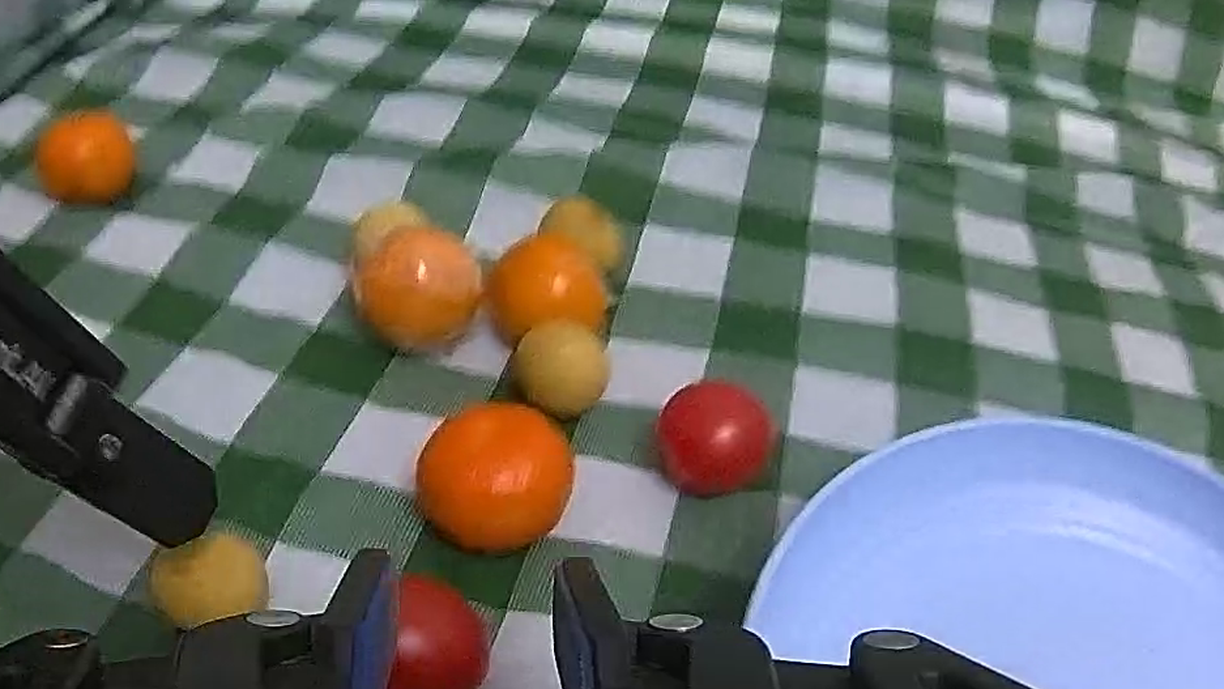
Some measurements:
Input: I'm curious how wide the red tomato at (713, 430) is. (Unit: m)
Output: 0.033
Input: Report the depth value at the red tomato at (713, 430). (Unit: m)
Output: 0.255
Input: Please report the distance between the lens and the small yellow fruit at (561, 365). (Unit: m)
Output: 0.282
Input: Compute the depth of the smooth round blue plate at (1083, 560) in camera coordinates. (Unit: m)
Output: 0.232
